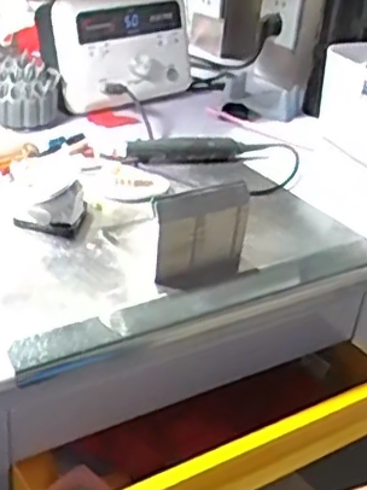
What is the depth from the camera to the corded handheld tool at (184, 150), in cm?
86.4
